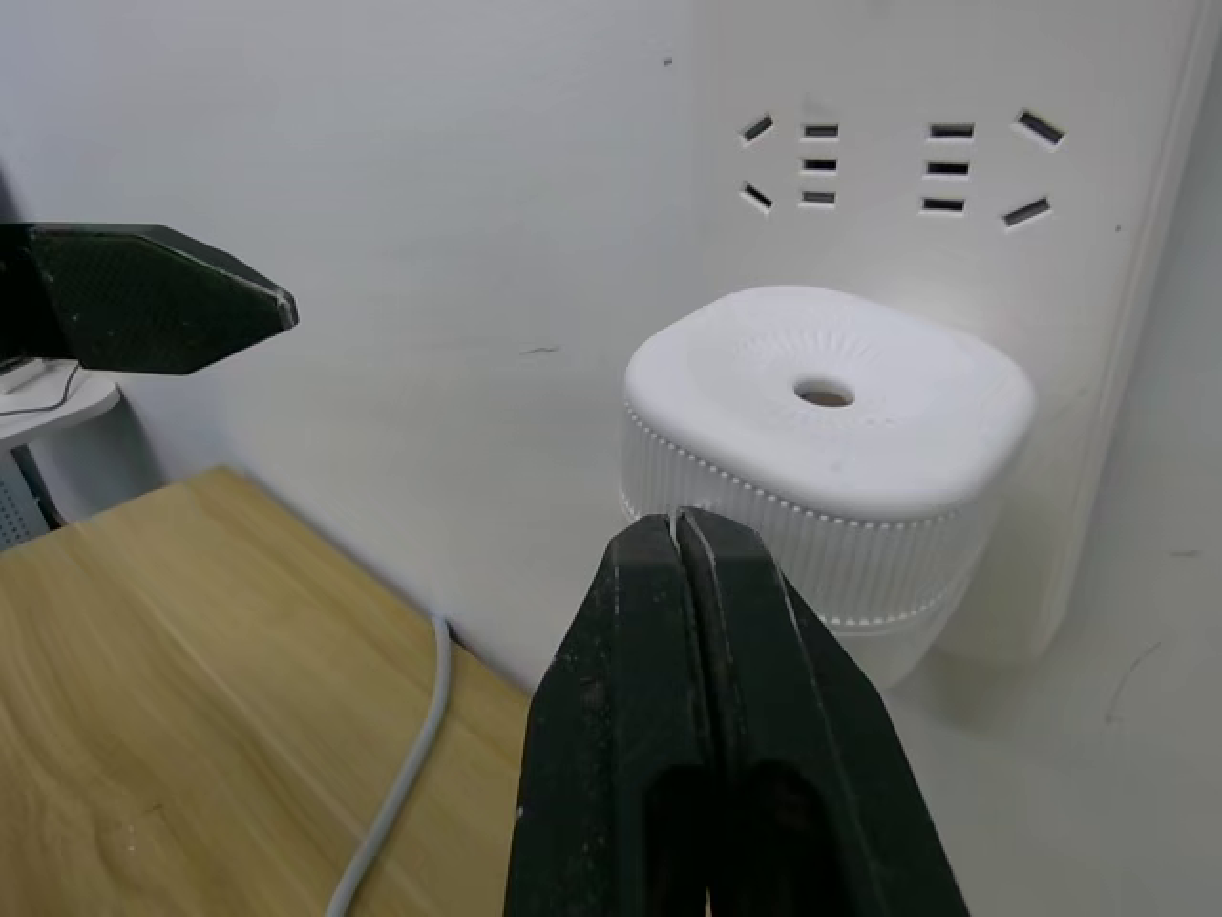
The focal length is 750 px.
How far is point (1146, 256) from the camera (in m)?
0.137
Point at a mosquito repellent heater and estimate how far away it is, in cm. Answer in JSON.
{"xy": [827, 459], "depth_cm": 10.6}
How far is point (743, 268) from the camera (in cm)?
16.9
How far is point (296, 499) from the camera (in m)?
0.527
